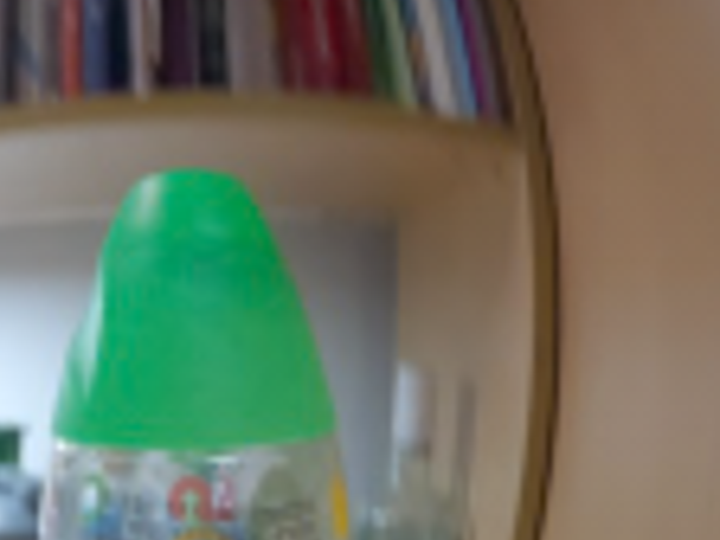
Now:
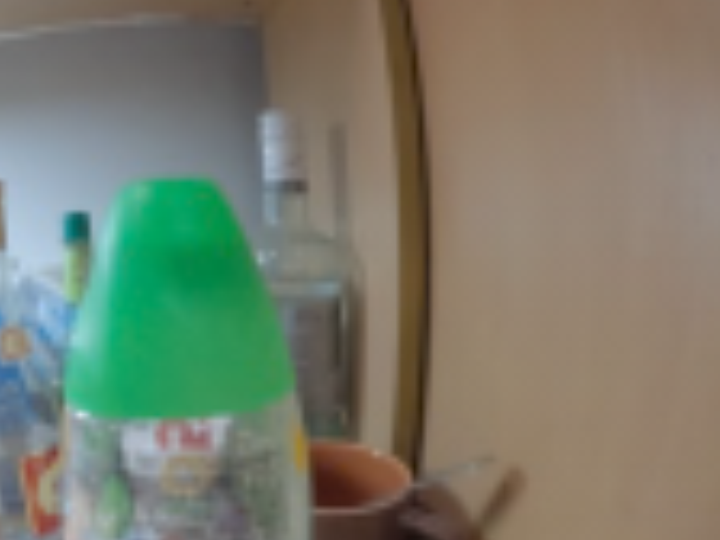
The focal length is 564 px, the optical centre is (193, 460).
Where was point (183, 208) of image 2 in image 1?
moved
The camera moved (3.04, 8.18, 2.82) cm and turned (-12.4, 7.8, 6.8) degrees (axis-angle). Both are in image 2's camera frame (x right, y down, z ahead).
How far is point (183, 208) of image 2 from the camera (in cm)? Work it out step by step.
Match in image 1: it moved, so can't triangulate
Estimated depth: about 10.8 cm
